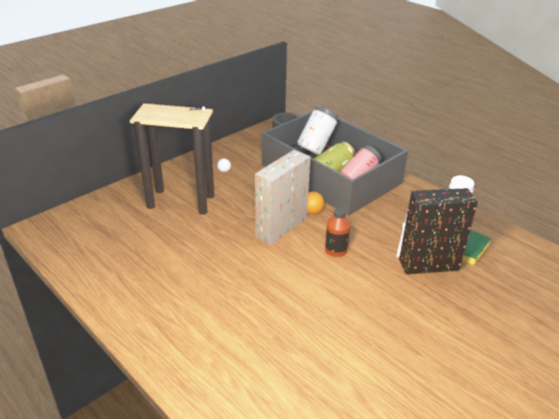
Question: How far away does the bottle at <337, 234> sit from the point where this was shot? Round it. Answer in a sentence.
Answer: The bottle at <337, 234> lies at roughly 1.5 metres from the camera.

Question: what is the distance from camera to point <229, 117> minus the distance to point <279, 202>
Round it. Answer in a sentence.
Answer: The depth of point <229, 117> minus the depth of point <279, 202> comes out to 0.5 metres.

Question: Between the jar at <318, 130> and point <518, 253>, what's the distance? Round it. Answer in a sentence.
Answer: The jar at <318, 130> and point <518, 253> are 0.7 metres apart.

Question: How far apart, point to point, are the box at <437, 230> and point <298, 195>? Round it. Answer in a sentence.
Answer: The straight-line distance between the box at <437, 230> and point <298, 195> is 0.4 metres.

